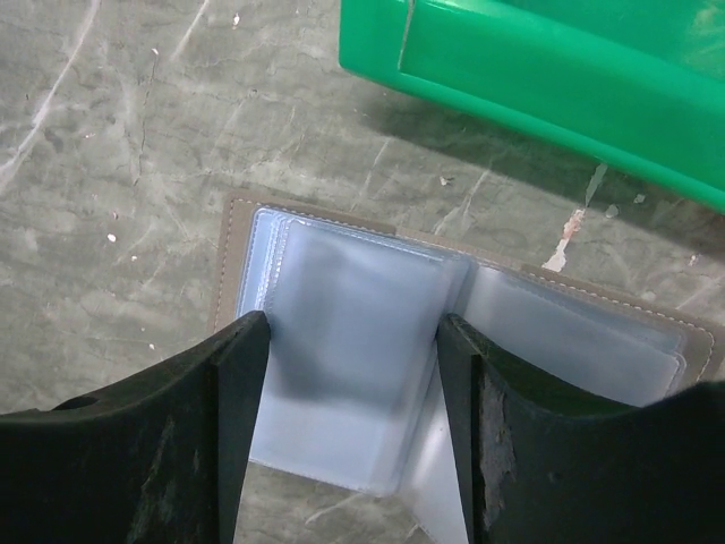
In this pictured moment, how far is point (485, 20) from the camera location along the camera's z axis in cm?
9.2

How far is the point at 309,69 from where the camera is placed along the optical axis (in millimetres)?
141

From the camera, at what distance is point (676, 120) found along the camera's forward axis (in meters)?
0.095

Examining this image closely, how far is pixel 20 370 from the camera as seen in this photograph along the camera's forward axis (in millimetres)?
187

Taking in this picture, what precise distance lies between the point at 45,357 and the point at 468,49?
19.8cm

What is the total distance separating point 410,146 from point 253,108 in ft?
0.176

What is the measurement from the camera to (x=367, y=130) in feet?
0.472

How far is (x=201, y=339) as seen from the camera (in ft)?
0.564

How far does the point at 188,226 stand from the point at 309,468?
0.100 meters

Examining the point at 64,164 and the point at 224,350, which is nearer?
the point at 224,350

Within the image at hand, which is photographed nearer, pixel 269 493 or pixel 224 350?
pixel 224 350

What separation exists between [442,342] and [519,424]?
70 millimetres

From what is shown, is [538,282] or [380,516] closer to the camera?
[538,282]

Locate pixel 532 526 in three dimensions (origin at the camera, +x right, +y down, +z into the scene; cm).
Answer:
(2.7, 4.3, 7.3)

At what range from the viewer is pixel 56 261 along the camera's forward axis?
0.171m

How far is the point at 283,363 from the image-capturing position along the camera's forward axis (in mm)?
157

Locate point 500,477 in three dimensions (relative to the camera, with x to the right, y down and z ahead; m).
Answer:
(0.025, 0.041, 0.086)

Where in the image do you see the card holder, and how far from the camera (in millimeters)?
[363,329], 152 millimeters
